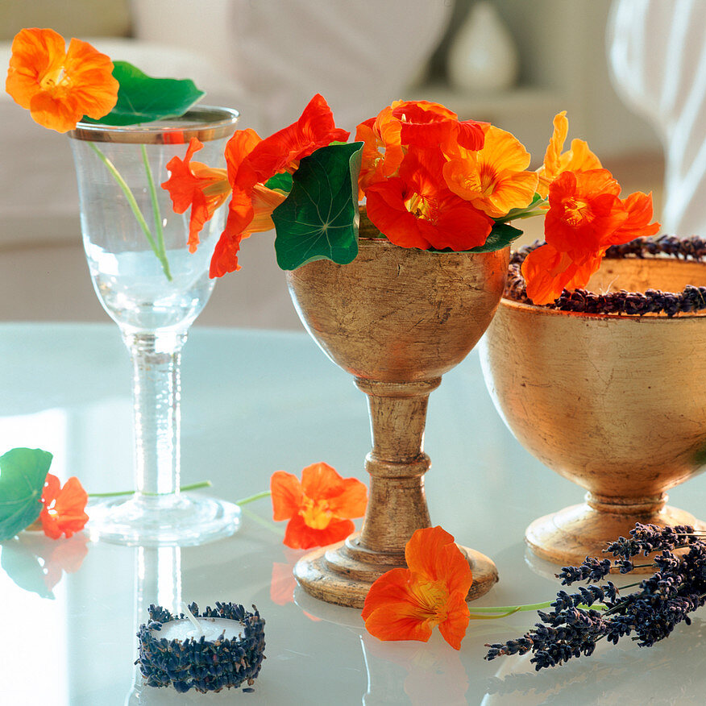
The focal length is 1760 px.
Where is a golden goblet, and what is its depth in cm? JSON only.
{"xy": [398, 378], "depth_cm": 80.0}
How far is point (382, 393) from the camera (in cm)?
80.8
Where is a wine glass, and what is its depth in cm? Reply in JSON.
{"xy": [150, 309], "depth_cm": 90.7}
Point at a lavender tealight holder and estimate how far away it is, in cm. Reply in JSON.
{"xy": [201, 647], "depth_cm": 71.2}
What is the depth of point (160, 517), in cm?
91.6
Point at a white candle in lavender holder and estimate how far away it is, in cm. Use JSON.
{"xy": [197, 633], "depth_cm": 73.3}
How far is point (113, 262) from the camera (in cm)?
89.0
